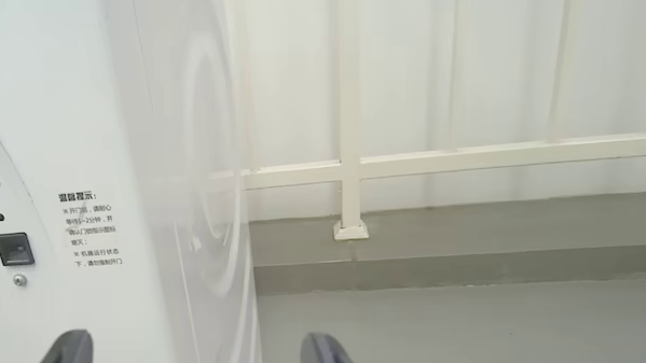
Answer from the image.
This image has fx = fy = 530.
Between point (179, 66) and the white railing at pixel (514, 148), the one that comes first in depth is point (179, 66).
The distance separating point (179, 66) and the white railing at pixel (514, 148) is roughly 79.6 centimetres.
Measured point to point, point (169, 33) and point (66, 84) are 10.0 centimetres apart.
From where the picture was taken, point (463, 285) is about 100.2 centimetres away.
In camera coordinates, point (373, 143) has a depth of 103.0 centimetres.
